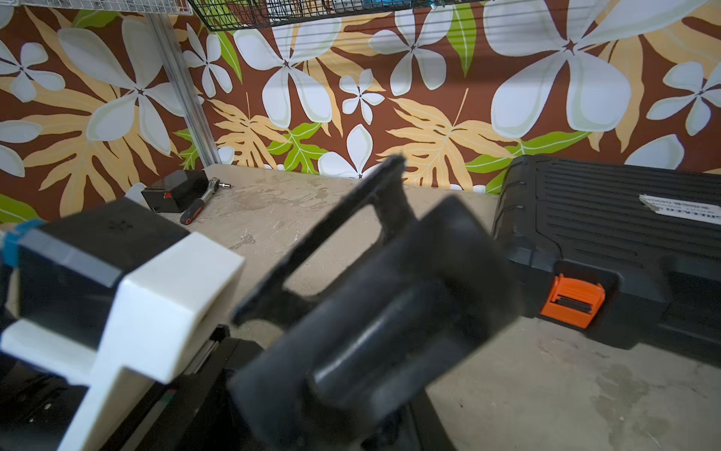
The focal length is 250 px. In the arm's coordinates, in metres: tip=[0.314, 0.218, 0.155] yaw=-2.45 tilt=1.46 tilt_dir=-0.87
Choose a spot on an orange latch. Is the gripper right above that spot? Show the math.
Orange latch: at (576, 298)
Going straight down, the gripper lands at: (360, 369)
Gap right in the picture ≈ 0.185 m
Gap up in the picture ≈ 0.105 m
Picture right, in the arm's axes = (cos(yaw), sin(yaw)) = (cos(-2.45), sin(-2.45)) = (-0.770, -0.638)
Picture up, in the arm's axes = (-sin(yaw), cos(yaw)) = (0.638, -0.770)
Move = gap right * picture right + gap up * picture up = 0.185 * (-0.770, -0.638) + 0.105 * (0.638, -0.770) = (-0.075, -0.199) m
Goal = tip + move = (0.314, 0.218) + (-0.075, -0.199) = (0.239, 0.019) m
Distance to move = sqrt((-0.075)^2 + (-0.199)^2) = 0.213 m
Lined up (within 0.02 m)? 0.213 >= 0.02, so no
